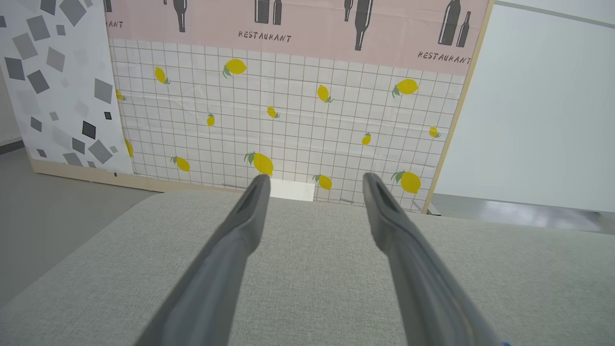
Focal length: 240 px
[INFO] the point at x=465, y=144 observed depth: 101.5 cm
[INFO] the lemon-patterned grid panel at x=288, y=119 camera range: 86.5 cm
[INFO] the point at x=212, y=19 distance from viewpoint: 75.3 cm
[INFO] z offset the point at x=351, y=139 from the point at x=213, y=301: 81.7 cm
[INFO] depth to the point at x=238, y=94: 84.2 cm
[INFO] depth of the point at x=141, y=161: 99.6 cm
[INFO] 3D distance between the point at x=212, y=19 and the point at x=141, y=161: 65.9 cm
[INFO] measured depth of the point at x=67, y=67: 84.7 cm
